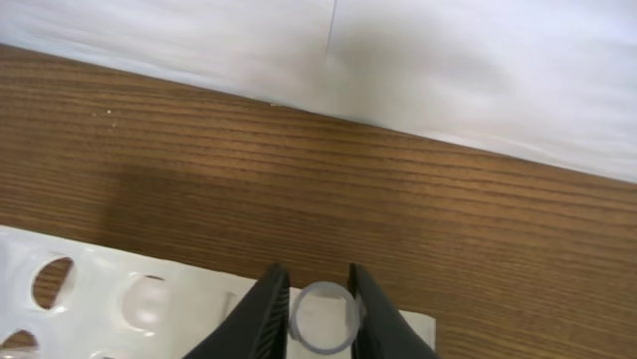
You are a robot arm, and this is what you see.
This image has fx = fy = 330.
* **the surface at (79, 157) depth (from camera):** 225 mm
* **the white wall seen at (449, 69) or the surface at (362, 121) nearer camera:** the white wall seen at (449, 69)
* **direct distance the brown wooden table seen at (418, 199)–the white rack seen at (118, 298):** 203 mm
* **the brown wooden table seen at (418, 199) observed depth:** 241 mm
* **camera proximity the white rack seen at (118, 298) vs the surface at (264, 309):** the surface at (264, 309)
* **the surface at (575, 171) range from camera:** 264 mm
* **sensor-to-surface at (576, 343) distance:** 215 mm
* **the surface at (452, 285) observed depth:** 220 mm
